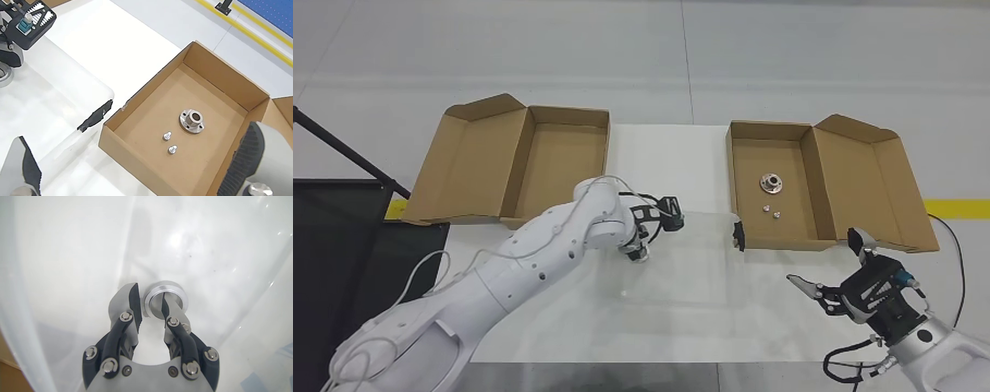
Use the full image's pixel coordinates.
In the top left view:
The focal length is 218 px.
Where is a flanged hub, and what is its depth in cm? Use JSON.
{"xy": [193, 120], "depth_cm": 43.3}
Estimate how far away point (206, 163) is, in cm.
41.5
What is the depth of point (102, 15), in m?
0.553
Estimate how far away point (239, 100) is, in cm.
51.5
